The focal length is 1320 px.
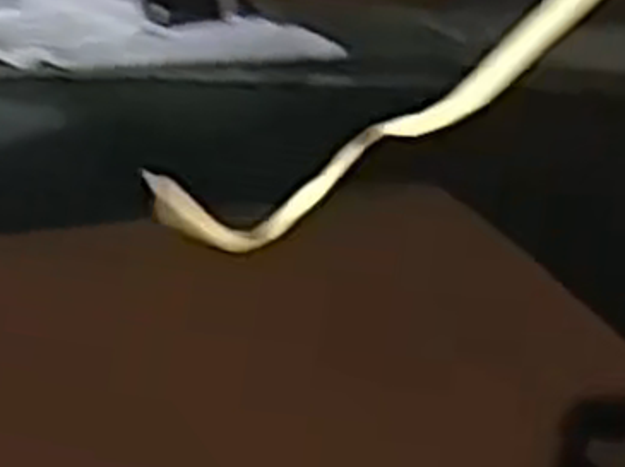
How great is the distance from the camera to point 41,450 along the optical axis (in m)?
0.699

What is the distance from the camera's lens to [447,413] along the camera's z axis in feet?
2.355

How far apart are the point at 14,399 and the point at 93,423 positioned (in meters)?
0.044

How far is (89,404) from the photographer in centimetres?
70.8

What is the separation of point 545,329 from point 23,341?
0.953ft

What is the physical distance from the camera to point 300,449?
719mm

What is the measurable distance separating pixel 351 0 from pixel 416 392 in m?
0.702

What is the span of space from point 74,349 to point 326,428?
144 millimetres

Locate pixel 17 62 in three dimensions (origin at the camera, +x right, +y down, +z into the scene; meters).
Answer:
(-0.237, -0.138, 1.054)

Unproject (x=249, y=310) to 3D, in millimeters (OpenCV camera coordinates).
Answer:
(-35, 43, 727)

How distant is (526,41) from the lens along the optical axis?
0.772ft

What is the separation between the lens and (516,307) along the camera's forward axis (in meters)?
0.742

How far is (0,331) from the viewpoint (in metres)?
0.696

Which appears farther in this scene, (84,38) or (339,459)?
(84,38)

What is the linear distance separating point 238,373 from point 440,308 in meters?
0.117

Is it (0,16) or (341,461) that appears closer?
(341,461)

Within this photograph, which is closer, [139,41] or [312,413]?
[312,413]

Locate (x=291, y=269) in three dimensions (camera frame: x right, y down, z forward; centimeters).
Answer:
(-1.1, 2.0, 72.8)

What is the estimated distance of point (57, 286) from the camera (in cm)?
70.6

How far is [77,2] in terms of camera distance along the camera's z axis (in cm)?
111.7

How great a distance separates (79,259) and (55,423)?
89mm
